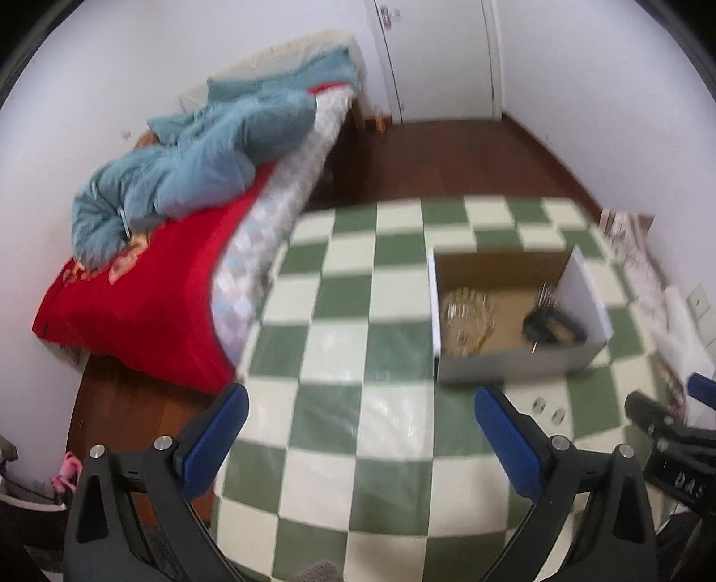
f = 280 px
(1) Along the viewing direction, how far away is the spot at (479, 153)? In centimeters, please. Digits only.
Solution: 141.2
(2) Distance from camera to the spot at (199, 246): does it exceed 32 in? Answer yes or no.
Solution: no
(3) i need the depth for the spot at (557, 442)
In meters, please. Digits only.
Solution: 0.061
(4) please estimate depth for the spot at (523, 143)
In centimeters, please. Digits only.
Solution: 143.6
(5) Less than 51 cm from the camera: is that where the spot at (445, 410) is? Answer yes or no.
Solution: yes
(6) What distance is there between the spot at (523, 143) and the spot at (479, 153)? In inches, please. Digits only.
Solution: 17.7
